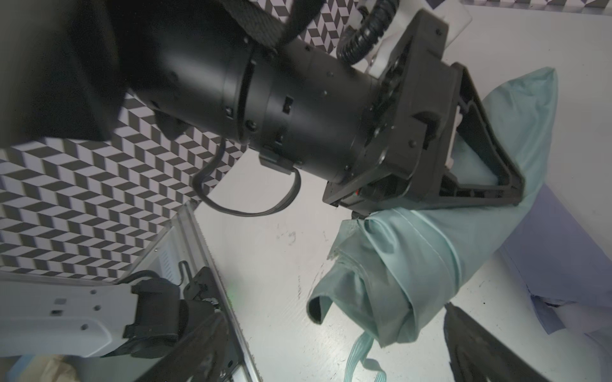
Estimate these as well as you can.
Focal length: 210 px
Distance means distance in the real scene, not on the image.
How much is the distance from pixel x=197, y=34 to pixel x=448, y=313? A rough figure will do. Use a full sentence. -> The segment joining pixel x=197, y=34 and pixel x=448, y=313 has a length of 147 millimeters.
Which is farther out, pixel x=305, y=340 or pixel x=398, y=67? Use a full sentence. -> From the camera's viewpoint, the farther of pixel x=305, y=340 and pixel x=398, y=67 is pixel x=305, y=340.
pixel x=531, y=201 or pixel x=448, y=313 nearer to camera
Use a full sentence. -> When pixel x=531, y=201 and pixel x=448, y=313 are compared by distance to the camera, the closer is pixel x=448, y=313.
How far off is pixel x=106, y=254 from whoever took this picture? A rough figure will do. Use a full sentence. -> Seen from the camera, pixel x=106, y=254 lies at a depth of 517 millimeters.
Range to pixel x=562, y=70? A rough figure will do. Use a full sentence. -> From the viewpoint of this photo, pixel x=562, y=70 is 308 millimeters away.
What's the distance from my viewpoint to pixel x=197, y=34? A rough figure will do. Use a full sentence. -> Relative to the camera, pixel x=197, y=34 sits at a depth of 85 millimeters.
